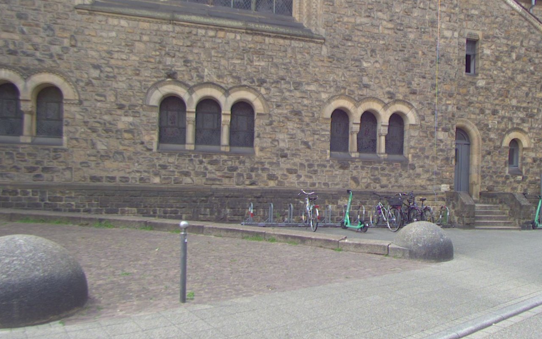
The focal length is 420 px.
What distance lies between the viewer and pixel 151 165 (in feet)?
41.9

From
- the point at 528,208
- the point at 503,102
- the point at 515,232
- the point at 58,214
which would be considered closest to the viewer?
the point at 58,214

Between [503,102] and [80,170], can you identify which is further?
[503,102]

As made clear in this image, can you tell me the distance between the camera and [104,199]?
12429 mm

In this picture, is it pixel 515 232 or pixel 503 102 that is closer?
pixel 515 232

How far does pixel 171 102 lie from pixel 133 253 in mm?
6930

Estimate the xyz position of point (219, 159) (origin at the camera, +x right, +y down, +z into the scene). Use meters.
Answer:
(-1.53, -0.30, 13.11)

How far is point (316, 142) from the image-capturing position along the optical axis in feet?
44.7

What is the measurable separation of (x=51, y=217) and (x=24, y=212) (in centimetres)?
62

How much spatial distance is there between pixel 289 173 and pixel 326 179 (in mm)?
1247

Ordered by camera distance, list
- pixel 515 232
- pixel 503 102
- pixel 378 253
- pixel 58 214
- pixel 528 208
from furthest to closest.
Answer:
pixel 503 102
pixel 528 208
pixel 515 232
pixel 58 214
pixel 378 253

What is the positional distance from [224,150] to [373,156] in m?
4.86

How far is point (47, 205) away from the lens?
12.2 meters

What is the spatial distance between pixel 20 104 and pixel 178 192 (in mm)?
4683

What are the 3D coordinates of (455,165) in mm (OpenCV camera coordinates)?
(7191, -156, 15777)

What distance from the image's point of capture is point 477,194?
15.7m

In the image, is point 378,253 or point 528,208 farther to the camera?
point 528,208

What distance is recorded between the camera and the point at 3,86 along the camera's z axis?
12.6 meters

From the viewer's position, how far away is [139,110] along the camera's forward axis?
1279 cm

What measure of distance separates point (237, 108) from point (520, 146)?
1161 cm

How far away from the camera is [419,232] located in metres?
8.28

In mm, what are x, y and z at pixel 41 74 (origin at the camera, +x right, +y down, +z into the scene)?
(-6189, -2469, 12444)

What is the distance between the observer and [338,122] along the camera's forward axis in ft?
46.4
